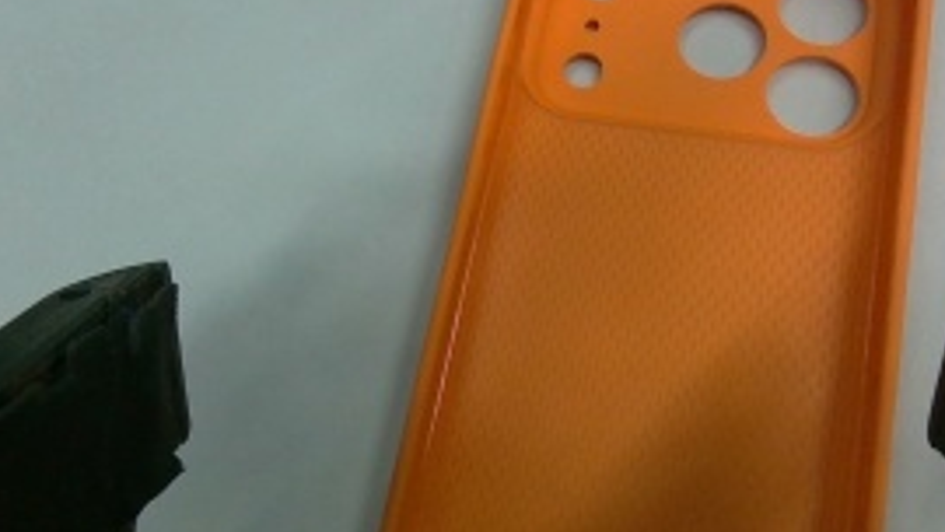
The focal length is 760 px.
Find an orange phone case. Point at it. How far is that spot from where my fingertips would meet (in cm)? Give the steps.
Where the fingertips would meet: pixel (551, 317), depth ≈ 11.4 cm
Orange phone case: pixel (673, 302), depth ≈ 13.5 cm
Forward = object depth - fingertip depth = 13.5 - 11.4 = 2.1 cm
Right of the fingertips ≈ 2.4 cm
Down from the fingertips ≈ -0.1 cm
Total distance = √(forward² + right² + down²) = √(2.1² + 2.4² + (-0.1)²) = 3.2 cm
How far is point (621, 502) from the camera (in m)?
0.13
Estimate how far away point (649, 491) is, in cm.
12.7
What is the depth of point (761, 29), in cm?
14.9
